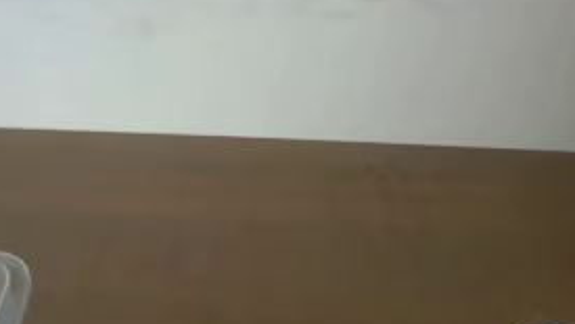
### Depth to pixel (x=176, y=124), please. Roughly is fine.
63cm

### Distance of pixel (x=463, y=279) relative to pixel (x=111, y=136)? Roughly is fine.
34cm

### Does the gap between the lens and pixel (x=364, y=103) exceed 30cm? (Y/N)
Y

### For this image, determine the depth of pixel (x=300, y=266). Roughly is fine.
44cm

